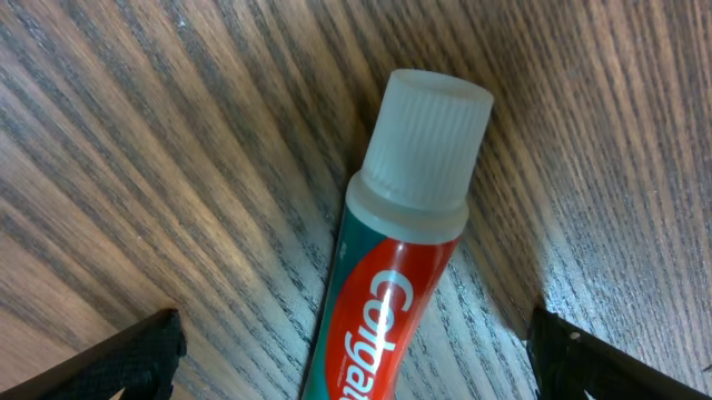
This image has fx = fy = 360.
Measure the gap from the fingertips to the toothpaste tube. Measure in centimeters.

5.1 centimetres

